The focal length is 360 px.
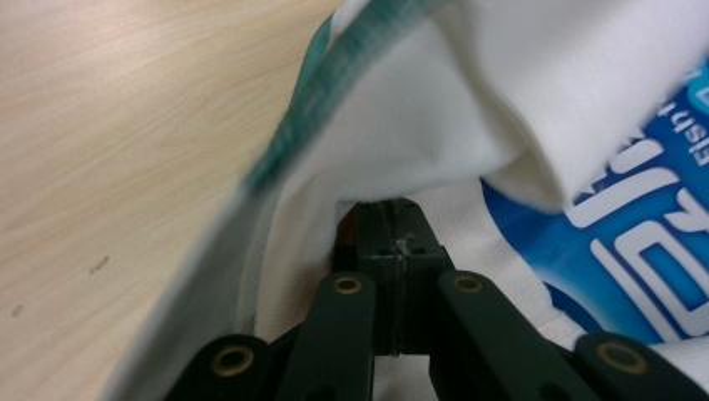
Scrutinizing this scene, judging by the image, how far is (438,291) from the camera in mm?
71

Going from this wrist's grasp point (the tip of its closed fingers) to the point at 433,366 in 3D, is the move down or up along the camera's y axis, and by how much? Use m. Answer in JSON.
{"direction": "down", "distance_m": 0.028}

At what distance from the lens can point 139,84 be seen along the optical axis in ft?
0.65

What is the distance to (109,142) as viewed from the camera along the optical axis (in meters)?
0.18

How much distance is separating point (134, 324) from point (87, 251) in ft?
0.14

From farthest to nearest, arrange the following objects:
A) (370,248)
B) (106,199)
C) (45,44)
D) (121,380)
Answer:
(45,44) > (106,199) > (121,380) > (370,248)

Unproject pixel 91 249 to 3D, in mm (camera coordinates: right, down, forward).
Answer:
(-120, 22, 164)

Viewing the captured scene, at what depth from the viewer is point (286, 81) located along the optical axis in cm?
21.1

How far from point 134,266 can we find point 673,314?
199 mm

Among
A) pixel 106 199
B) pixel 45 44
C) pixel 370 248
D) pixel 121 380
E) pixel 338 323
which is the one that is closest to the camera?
pixel 338 323

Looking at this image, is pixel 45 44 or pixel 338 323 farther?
pixel 45 44

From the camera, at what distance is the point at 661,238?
0.10 m

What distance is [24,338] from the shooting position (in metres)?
0.15

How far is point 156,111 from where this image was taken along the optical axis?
0.19 metres

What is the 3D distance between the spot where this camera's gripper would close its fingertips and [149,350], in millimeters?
114

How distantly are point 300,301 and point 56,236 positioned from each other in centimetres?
13.7

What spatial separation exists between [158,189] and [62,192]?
0.04 meters

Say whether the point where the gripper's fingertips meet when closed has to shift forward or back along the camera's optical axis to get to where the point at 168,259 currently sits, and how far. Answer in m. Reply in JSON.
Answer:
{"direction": "forward", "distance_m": 0.053}

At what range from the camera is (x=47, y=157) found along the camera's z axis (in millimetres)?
178

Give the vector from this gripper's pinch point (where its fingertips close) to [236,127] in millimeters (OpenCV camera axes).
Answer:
(-73, -47, 82)

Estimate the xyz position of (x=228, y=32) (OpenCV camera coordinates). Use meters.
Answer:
(-0.077, -0.102, 0.219)

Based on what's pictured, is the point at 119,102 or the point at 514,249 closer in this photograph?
the point at 514,249

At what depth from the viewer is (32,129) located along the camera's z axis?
0.598 feet

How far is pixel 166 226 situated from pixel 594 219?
17.4 centimetres

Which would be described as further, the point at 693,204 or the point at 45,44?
the point at 45,44

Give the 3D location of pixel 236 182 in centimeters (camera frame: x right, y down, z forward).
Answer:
(-6.0, -0.9, 18.4)
